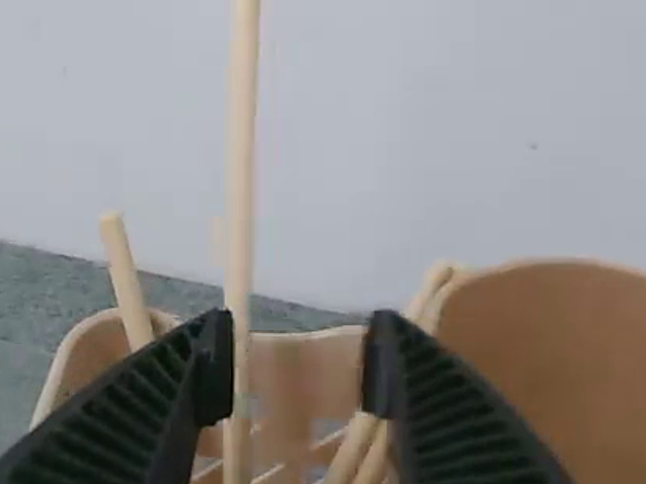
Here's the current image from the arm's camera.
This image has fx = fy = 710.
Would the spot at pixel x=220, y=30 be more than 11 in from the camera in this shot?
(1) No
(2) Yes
2

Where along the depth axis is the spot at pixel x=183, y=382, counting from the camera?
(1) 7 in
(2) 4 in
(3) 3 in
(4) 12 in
2

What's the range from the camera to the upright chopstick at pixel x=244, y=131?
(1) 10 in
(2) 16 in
2

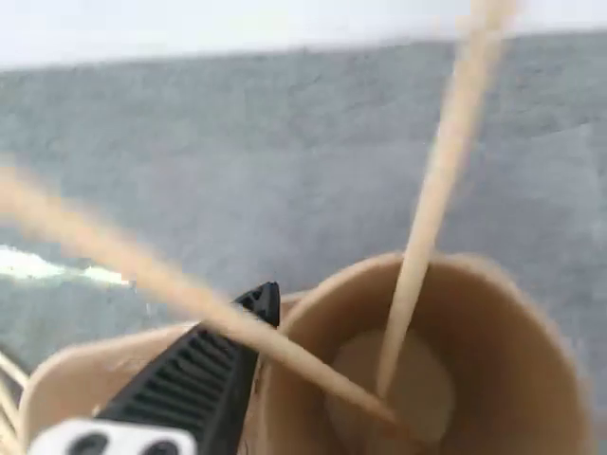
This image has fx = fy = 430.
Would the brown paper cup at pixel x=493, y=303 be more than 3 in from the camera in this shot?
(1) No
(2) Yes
2

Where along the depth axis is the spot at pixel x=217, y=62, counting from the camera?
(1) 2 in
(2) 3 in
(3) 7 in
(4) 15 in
4

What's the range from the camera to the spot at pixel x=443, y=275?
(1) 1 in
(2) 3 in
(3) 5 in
3

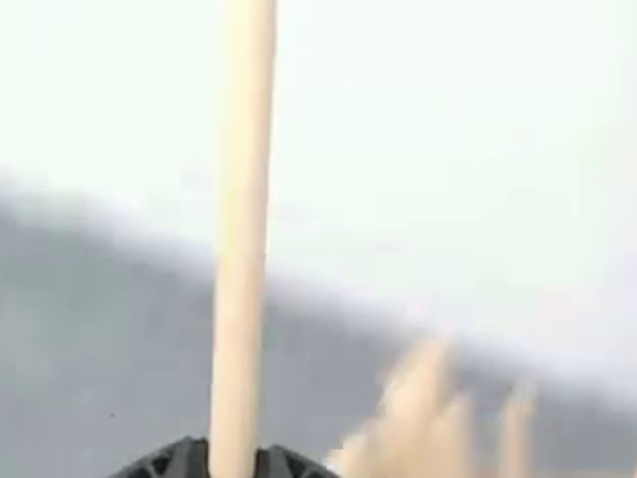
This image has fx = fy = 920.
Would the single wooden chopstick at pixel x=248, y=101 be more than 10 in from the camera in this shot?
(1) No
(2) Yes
1

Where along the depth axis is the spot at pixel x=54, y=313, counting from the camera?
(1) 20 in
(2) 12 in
1

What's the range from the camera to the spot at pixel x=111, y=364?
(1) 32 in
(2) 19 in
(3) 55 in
2

